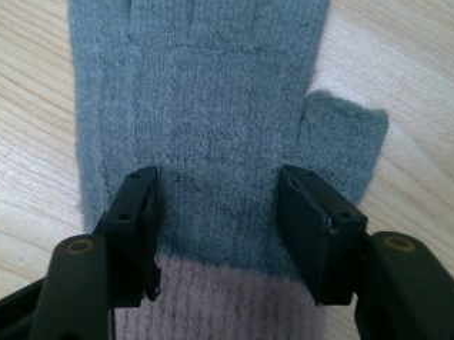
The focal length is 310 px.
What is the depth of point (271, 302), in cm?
9.5
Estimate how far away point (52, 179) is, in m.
0.12
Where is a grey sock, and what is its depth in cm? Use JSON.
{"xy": [193, 65], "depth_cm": 9.1}
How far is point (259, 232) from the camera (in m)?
0.09
